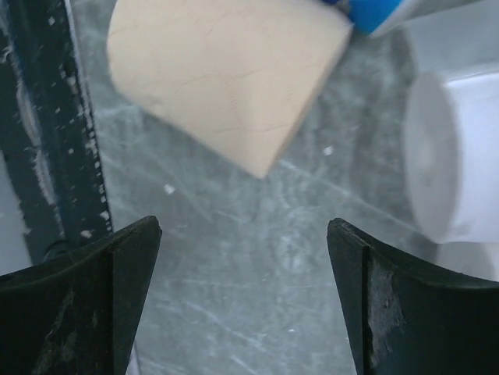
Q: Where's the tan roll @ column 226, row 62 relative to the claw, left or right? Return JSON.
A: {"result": "left"}
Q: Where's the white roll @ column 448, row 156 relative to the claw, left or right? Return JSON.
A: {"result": "right"}
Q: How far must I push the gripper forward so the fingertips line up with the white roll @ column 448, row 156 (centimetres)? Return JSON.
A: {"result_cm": 3.2}
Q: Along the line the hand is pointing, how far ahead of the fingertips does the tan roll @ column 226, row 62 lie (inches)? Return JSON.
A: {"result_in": 2.1}
